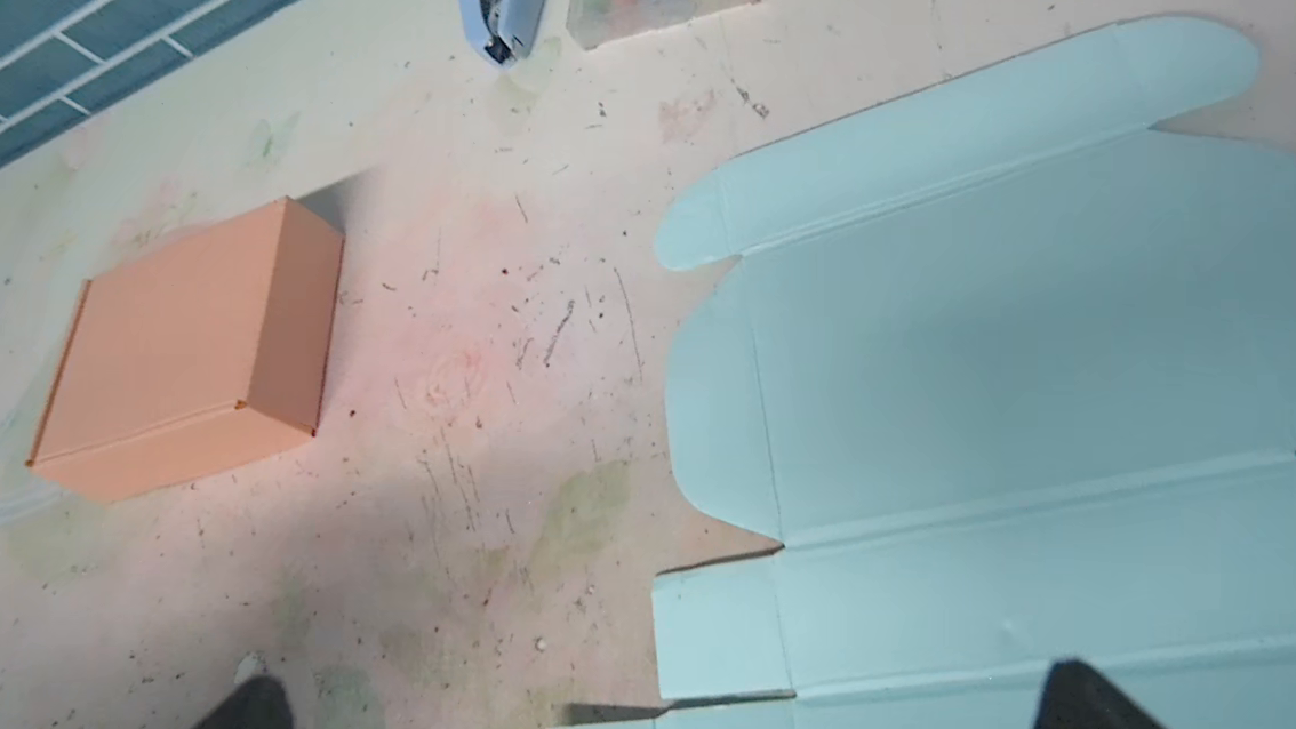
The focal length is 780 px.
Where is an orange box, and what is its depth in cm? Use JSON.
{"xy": [197, 346], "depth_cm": 36.7}
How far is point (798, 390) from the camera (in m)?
0.276
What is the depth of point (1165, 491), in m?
0.218
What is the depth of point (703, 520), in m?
0.274
